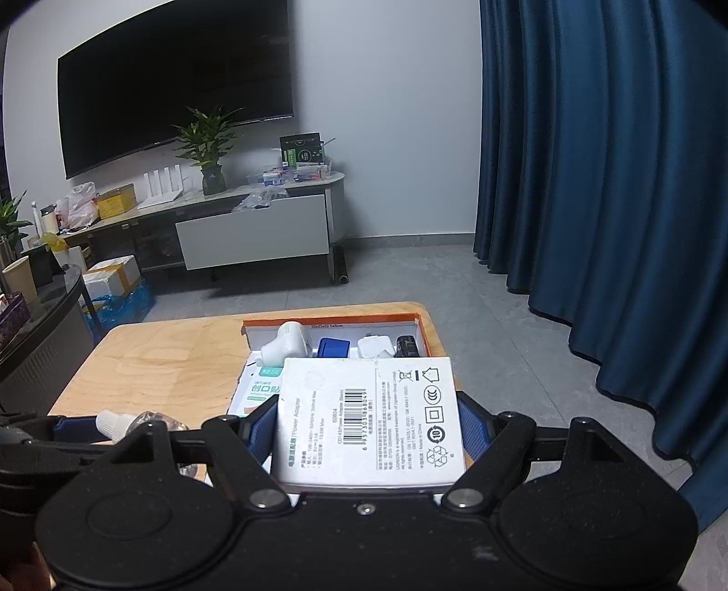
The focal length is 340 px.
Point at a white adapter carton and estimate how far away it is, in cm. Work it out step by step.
Pixel: (369, 418)
Edges: (276, 423), (459, 423)
Span in the image = 459 - 276 = 183 px
Physical span ≈ 6.6 cm
Depth = focal length × physical span / span in the image = 340 × 6.6 / 183 = 12.3 cm
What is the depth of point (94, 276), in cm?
107.6
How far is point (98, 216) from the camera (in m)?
1.261
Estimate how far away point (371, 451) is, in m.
0.111
